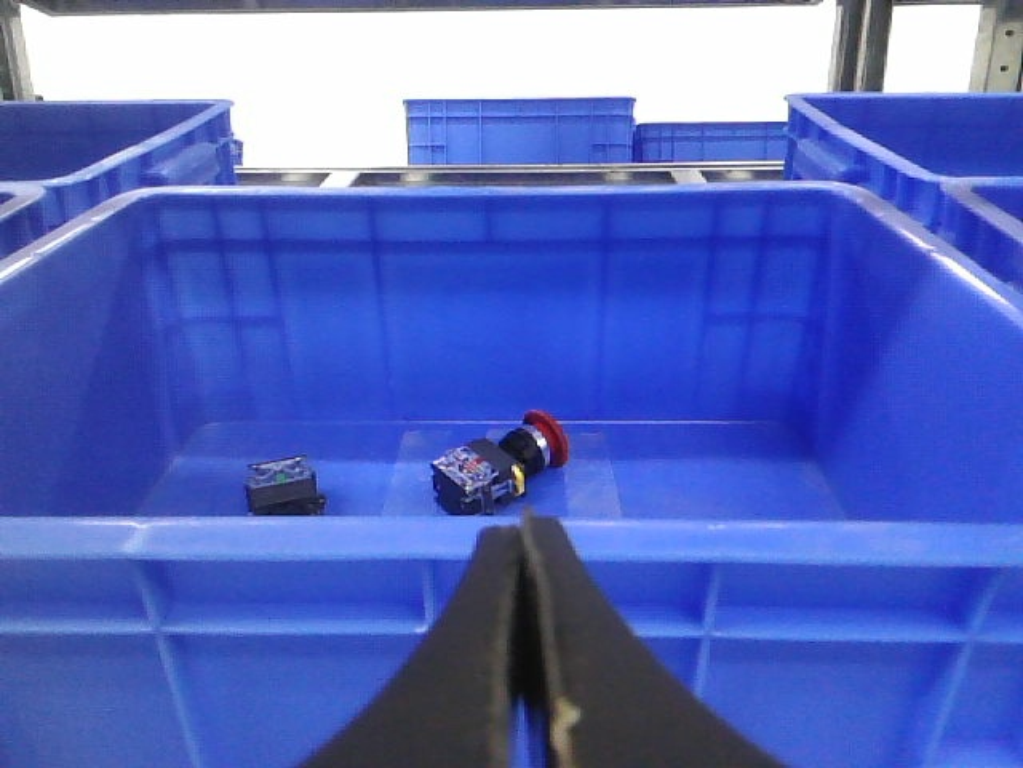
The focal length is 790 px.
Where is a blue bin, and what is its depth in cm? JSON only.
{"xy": [453, 132], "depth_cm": 149.8}
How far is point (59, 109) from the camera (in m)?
0.77
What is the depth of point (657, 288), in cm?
48.5
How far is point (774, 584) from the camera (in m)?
0.19
